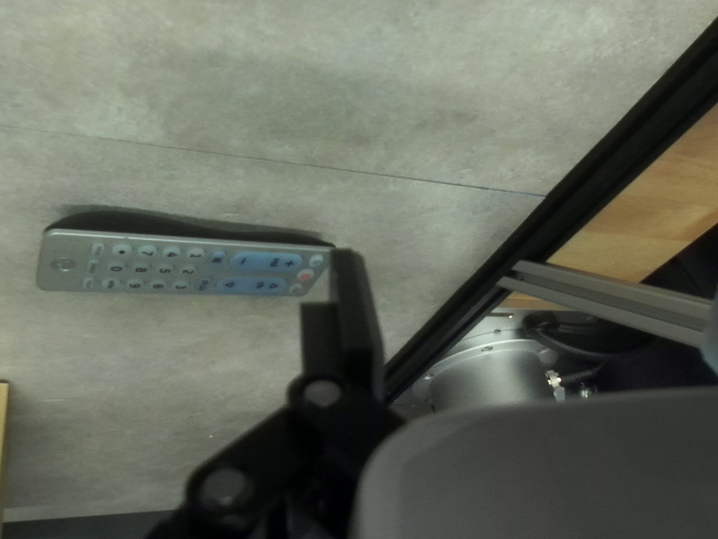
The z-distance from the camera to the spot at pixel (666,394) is 0.092 m.
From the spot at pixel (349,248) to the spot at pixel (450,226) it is 0.061 m.
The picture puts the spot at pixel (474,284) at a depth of 0.440 m.
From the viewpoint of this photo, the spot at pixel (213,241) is 0.314 m away.
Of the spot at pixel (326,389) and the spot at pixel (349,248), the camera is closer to the spot at pixel (326,389).
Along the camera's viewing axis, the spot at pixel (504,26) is 0.271 m out.
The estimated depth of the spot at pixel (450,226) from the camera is 0.386 m.
